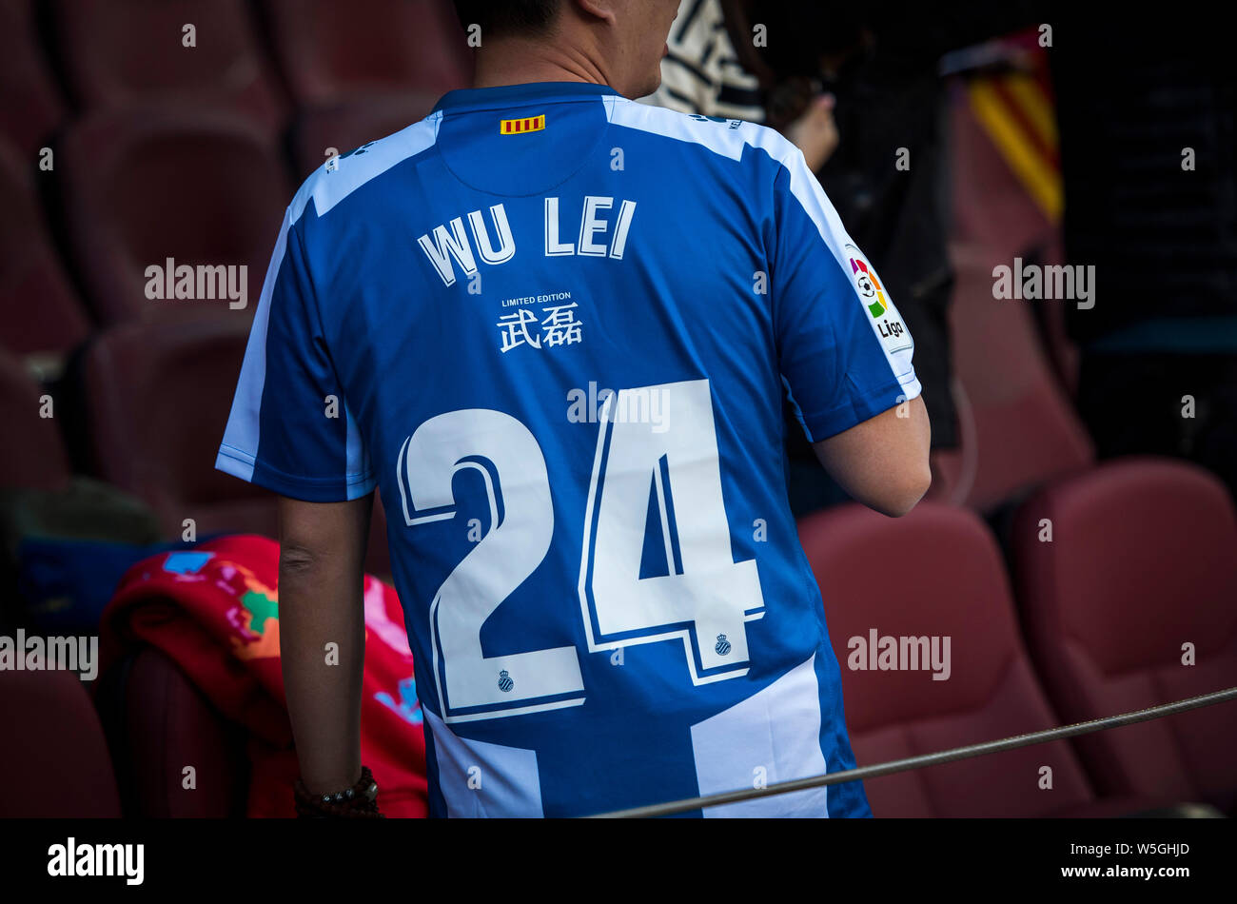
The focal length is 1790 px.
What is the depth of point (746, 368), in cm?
139.3
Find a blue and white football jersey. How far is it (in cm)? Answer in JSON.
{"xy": [579, 434], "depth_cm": 139.1}
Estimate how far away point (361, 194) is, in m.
1.42
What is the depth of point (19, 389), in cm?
273.5
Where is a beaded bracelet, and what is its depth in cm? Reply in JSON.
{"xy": [341, 800], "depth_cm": 156.2}
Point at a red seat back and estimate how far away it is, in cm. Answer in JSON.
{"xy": [982, 663], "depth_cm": 240.8}
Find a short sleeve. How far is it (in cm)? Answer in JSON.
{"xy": [832, 314], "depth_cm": 140.1}
